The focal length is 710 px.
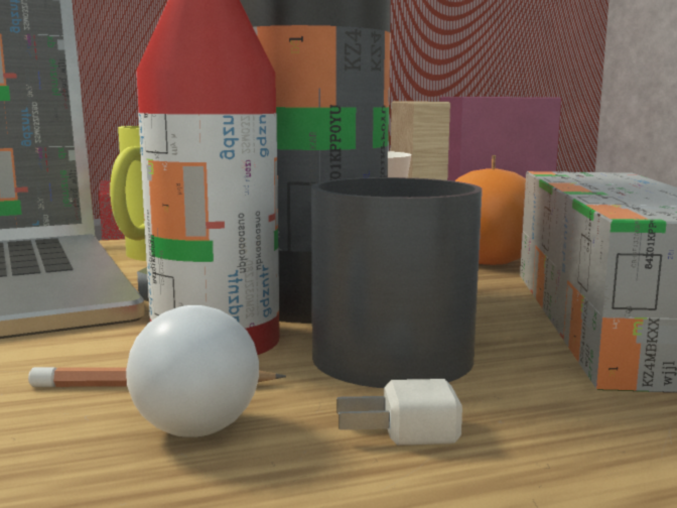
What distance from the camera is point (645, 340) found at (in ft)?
0.96

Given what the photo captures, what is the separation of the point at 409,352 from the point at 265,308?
0.257ft

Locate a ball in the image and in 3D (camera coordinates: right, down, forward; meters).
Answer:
[192,371], at (-0.048, 0.039, 0.235)

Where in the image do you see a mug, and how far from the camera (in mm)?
(394, 278), 289 mm

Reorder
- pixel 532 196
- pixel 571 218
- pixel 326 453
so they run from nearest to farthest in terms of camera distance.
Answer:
pixel 326 453 → pixel 571 218 → pixel 532 196

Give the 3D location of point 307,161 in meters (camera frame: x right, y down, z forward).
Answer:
(-0.016, -0.048, 0.368)

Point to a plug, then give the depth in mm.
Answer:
(407,412), 245 mm

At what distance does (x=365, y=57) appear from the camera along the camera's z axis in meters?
0.37

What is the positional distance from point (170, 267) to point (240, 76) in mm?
91

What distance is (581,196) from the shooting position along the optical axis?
1.160 ft

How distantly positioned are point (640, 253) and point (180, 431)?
0.19 metres

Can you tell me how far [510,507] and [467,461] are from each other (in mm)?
29

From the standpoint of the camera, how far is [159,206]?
0.32 metres

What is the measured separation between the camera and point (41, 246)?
52.0cm

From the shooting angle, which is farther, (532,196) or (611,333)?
(532,196)

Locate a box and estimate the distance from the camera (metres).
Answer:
[655,281], 0.286 metres

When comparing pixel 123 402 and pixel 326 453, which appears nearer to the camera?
pixel 326 453

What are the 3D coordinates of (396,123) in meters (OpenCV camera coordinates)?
(0.169, -0.380, 2.065)

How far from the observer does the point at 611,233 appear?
283 mm

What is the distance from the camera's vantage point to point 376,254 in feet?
0.95

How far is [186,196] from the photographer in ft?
1.03
